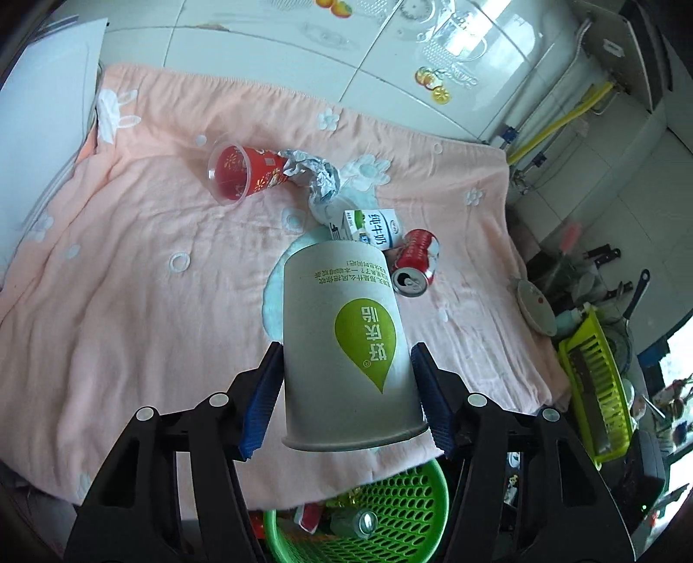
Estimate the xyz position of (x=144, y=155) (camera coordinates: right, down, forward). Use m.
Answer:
(-0.334, -0.204, 0.306)

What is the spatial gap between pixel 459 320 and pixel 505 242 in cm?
29.8

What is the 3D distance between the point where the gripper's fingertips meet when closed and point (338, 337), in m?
0.038

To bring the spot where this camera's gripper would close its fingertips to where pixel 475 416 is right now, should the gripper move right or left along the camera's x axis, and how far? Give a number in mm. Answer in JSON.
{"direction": "right", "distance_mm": 39}

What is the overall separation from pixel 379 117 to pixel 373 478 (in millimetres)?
555

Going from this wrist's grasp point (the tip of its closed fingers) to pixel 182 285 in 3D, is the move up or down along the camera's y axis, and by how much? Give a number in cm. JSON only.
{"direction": "up", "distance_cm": 2.9}

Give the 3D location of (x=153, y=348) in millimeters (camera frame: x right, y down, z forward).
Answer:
(-181, 64, 193)

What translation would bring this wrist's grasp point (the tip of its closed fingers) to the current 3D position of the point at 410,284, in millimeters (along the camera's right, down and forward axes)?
(90, -28, 249)

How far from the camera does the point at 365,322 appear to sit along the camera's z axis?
0.098 m

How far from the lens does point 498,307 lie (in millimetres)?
523

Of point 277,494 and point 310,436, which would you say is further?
point 277,494

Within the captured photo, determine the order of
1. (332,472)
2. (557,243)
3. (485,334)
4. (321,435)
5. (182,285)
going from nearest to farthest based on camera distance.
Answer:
1. (321,435)
2. (332,472)
3. (182,285)
4. (485,334)
5. (557,243)

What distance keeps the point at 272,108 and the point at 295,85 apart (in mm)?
62

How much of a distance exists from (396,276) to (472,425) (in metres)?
0.318

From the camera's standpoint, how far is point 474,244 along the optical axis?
0.590 meters

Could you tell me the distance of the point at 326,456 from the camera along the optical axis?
0.207 metres

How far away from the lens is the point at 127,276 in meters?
0.213

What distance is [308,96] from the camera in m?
0.367

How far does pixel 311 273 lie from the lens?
0.112 m

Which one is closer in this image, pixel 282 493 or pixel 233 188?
pixel 282 493

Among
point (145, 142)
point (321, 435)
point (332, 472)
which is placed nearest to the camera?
point (321, 435)

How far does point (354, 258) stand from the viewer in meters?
0.114

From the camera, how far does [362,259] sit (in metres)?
0.115

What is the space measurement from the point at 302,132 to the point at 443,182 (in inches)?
12.29

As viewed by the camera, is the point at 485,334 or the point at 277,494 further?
the point at 485,334

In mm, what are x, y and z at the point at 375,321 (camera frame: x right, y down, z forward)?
(10, 16, 100)

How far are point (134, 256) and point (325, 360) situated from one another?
27.5 centimetres
